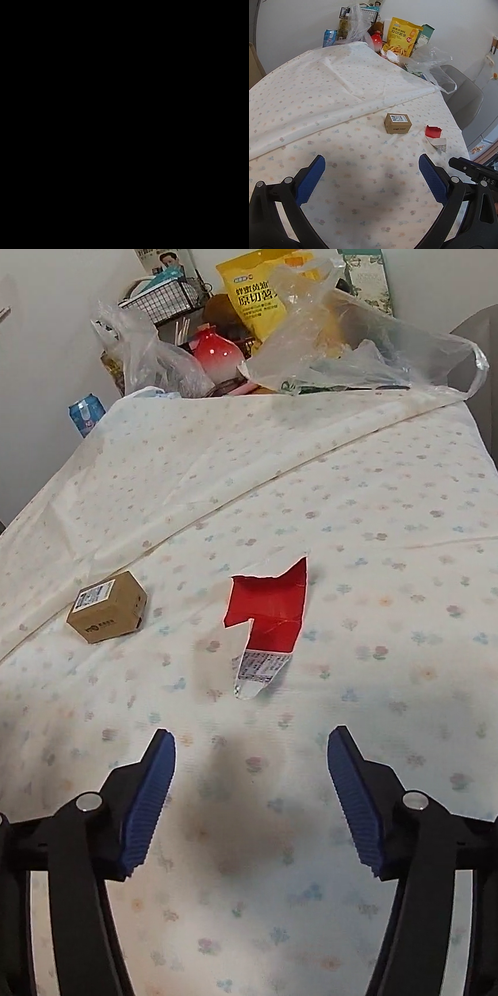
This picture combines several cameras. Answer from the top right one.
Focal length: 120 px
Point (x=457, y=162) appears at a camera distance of 16.3 centimetres.
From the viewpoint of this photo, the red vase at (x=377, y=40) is 57.0 centimetres away.
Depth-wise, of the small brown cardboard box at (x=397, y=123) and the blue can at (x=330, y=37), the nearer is the small brown cardboard box.
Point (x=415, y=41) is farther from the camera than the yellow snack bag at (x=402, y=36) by 9.6 centimetres.
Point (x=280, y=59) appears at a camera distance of 83.2 centimetres.
